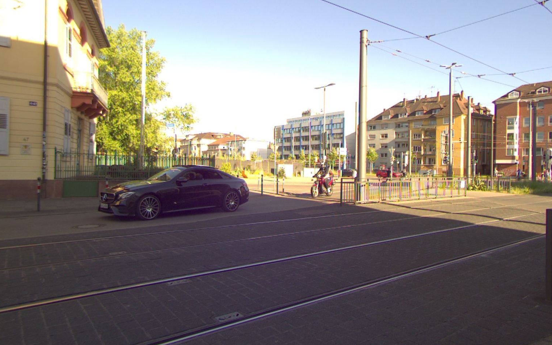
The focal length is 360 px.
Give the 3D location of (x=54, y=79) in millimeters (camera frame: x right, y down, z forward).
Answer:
(-8598, -3472, 13412)

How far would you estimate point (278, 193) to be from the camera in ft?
58.8

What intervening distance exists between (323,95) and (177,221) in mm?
27487

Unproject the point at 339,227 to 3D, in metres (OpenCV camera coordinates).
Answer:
(1.37, 1.16, 7.92)

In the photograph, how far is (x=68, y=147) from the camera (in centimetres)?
1609

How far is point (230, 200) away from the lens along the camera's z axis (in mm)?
11515

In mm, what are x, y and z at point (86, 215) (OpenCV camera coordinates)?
(-5242, 1142, 9678)

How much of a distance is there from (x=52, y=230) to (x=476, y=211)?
11.6 meters

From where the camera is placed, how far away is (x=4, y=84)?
493 inches

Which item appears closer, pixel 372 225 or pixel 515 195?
pixel 372 225

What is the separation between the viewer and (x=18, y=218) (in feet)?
29.6

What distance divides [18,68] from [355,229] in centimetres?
1322

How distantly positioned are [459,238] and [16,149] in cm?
1454

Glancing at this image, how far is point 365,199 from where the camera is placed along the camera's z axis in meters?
14.2

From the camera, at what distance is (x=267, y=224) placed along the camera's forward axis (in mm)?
8258

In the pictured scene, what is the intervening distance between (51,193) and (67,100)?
4477mm

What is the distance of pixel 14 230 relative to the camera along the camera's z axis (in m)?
7.34

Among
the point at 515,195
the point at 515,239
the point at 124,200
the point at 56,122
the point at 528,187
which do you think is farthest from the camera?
the point at 528,187

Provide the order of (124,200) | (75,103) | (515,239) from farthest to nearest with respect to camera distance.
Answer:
1. (75,103)
2. (124,200)
3. (515,239)

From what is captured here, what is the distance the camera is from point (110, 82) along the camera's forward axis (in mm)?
55132

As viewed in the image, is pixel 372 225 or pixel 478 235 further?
pixel 372 225

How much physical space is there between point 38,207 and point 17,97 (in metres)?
4.87

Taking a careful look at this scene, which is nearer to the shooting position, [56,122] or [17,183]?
[17,183]
